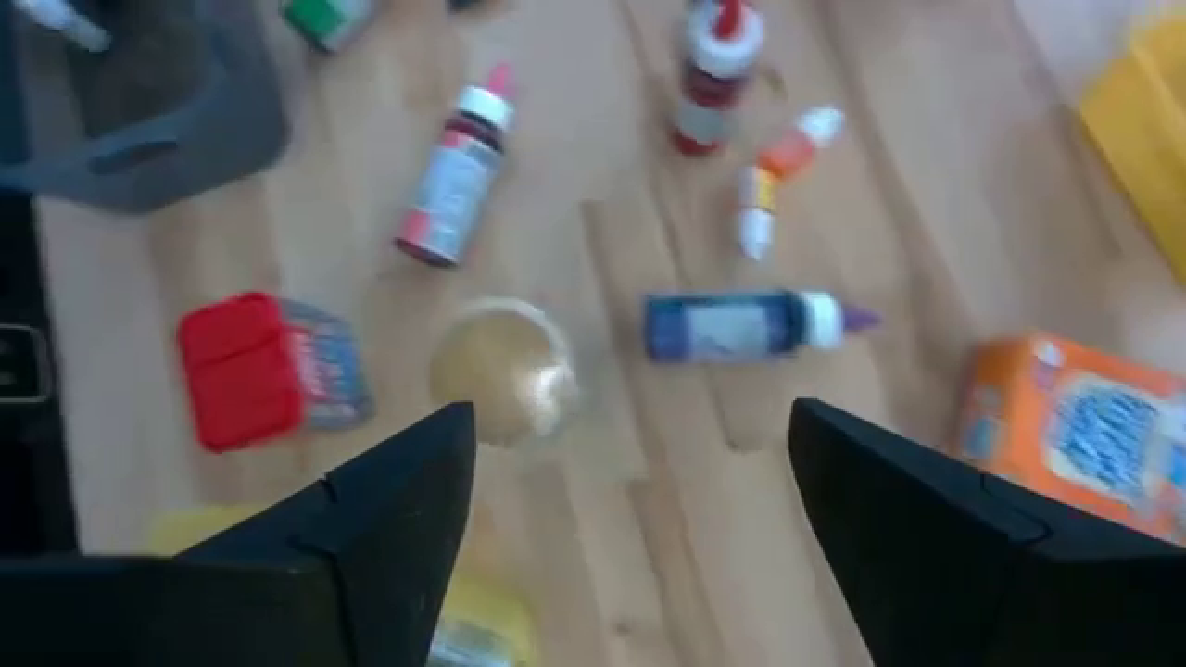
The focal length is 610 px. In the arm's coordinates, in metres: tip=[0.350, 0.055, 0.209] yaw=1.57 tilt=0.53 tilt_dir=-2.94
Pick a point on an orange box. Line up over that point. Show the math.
Orange box: at (1072, 415)
Spot straight below the gripper: (657, 426)
Gap right in the picture ≈ 0.189 m
Gap up in the picture ≈ 0.005 m
Picture right, in the arm's axes = (cos(yaw), sin(yaw)) = (cos(1.57), sin(1.57)) = (0.001, 1.000)
Picture up, in the arm's axes = (-sin(yaw), cos(yaw)) = (-1.000, 0.001)
Move = gap right * picture right + gap up * picture up = 0.189 * (0.001, 1.000) + 0.005 * (-1.000, 0.001) = (-0.005, 0.189) m
Goal = tip + move = (0.350, 0.055) + (-0.005, 0.189) = (0.345, 0.244) m
Distance to move = sqrt((-0.005)^2 + 0.189^2) = 0.189 m
Lined up before moving (within 0.02 m)? 0.189 >= 0.02, so no
